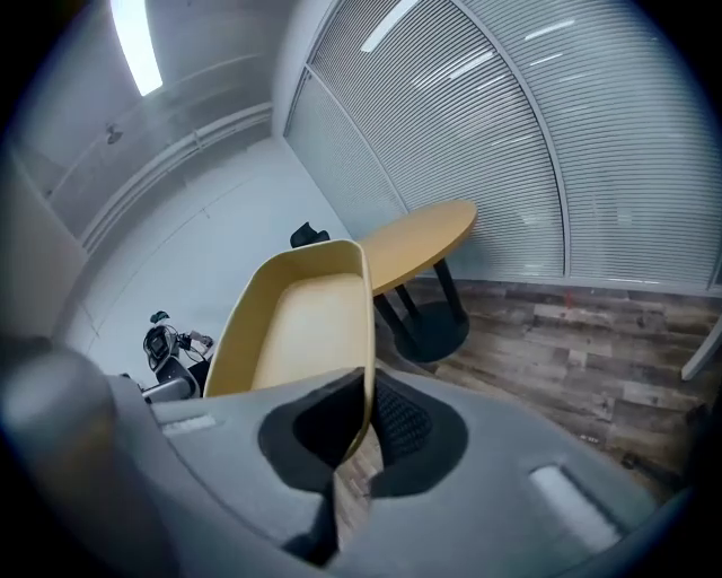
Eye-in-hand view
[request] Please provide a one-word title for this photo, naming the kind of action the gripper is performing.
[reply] Grasping
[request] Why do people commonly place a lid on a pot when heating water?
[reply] A lid retains heat, which helps the water to boil sooner.
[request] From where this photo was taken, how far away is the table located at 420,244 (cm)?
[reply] 61.9
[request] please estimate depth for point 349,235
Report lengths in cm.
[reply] 236.2
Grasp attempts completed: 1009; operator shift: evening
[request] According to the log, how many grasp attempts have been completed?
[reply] The log records 1009 completed grasp attempts.
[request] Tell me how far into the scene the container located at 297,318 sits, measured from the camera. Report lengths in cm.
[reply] 15.9
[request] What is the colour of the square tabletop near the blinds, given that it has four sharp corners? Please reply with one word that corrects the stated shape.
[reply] Rounded
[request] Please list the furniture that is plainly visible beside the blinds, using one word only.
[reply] Table
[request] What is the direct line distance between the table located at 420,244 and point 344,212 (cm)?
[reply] 174.2
